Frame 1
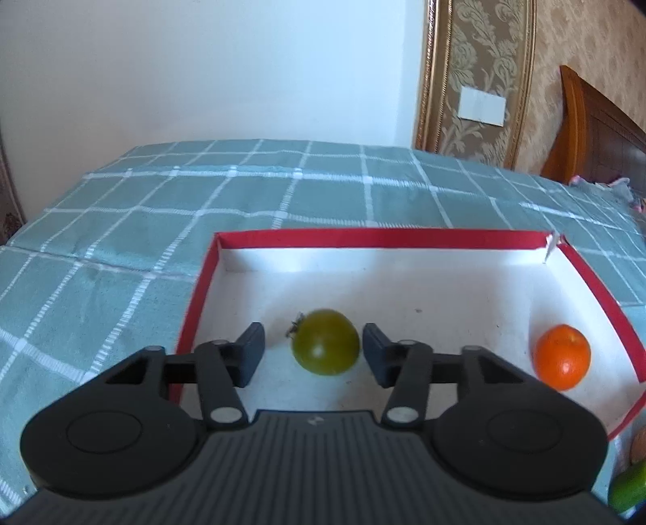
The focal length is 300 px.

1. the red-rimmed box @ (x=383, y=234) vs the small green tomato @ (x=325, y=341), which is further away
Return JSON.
{"result": "red-rimmed box"}
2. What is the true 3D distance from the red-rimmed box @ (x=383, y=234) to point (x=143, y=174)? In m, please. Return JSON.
{"result_m": 0.372}
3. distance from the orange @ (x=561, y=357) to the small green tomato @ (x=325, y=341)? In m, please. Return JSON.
{"result_m": 0.148}
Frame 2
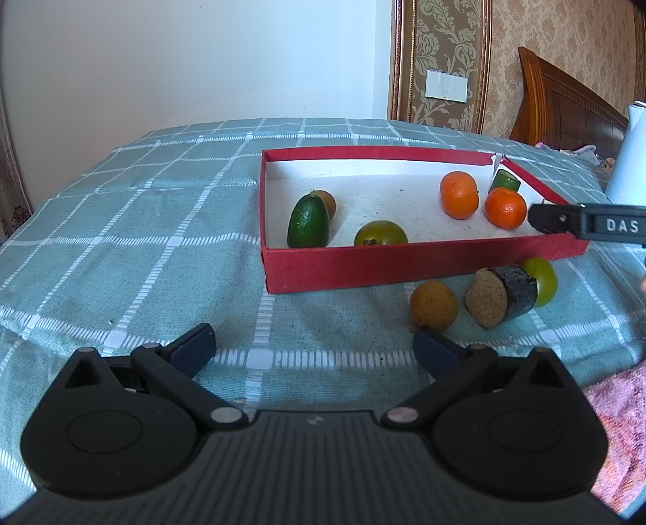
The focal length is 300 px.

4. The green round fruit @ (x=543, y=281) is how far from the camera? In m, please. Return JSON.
{"result_m": 0.154}
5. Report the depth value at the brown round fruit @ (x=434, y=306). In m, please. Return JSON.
{"result_m": 0.149}
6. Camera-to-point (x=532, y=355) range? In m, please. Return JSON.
{"result_m": 0.077}
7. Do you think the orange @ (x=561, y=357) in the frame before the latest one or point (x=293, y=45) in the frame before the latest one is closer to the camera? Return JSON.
{"result": "orange @ (x=561, y=357) in the frame before the latest one"}
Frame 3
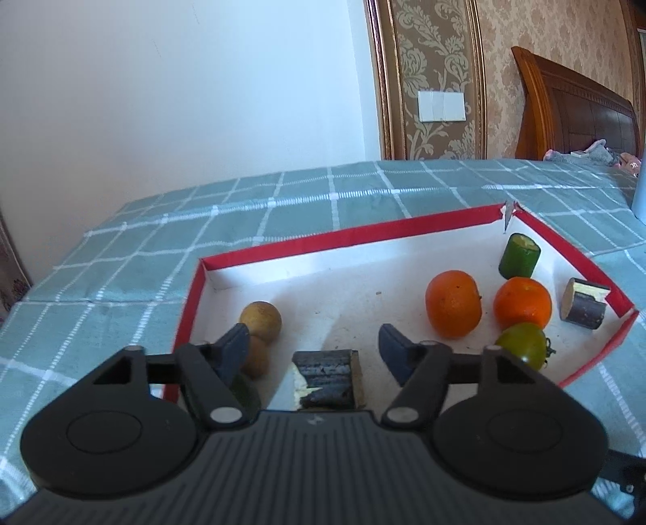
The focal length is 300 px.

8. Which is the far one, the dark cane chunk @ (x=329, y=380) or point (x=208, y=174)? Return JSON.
{"result": "point (x=208, y=174)"}
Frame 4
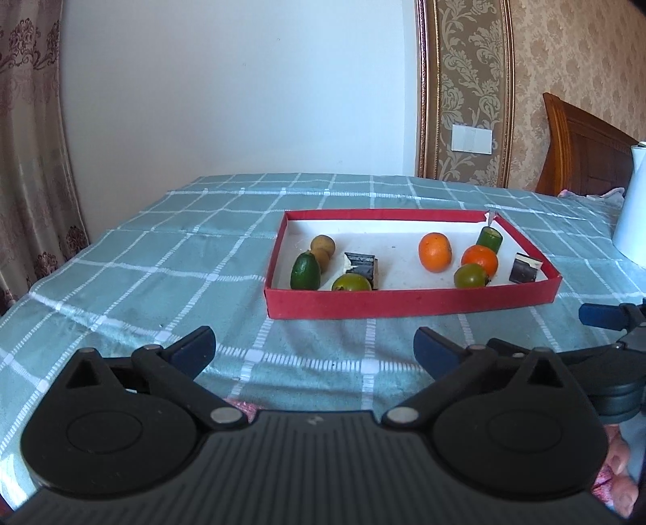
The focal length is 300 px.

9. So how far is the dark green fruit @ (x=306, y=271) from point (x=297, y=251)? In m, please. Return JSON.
{"result_m": 0.090}
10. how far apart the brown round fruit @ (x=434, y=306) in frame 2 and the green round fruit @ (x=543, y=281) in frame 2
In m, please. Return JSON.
{"result_m": 0.087}
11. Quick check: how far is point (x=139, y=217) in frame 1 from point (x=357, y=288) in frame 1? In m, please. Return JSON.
{"result_m": 0.245}
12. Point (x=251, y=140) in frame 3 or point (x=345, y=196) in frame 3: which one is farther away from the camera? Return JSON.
{"result": "point (x=251, y=140) in frame 3"}
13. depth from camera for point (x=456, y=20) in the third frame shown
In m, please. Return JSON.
{"result_m": 0.618}
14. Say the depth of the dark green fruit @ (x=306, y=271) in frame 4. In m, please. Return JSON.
{"result_m": 0.287}
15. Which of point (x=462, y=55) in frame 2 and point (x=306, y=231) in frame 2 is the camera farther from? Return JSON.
{"result": "point (x=462, y=55) in frame 2"}
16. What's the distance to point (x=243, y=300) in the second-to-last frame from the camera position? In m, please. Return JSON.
{"result_m": 0.245}
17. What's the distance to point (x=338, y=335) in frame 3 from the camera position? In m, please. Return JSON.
{"result_m": 0.200}
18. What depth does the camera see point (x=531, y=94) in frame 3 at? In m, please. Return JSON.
{"result_m": 0.750}
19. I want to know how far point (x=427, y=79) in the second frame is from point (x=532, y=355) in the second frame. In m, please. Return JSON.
{"result_m": 0.932}
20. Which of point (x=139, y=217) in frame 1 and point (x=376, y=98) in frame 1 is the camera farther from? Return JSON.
{"result": "point (x=376, y=98) in frame 1"}
